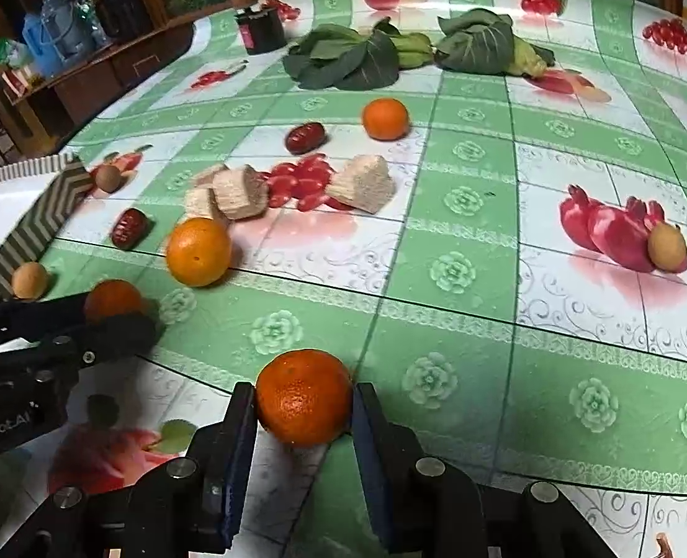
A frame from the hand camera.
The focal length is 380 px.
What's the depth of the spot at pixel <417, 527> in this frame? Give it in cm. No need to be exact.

Around 6cm.

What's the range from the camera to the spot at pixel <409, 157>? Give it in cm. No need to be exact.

Roughly 22cm from the viewpoint.

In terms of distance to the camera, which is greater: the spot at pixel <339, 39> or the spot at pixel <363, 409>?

The spot at pixel <339, 39> sits farther back.

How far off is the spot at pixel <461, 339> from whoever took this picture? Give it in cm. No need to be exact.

That's 15cm.

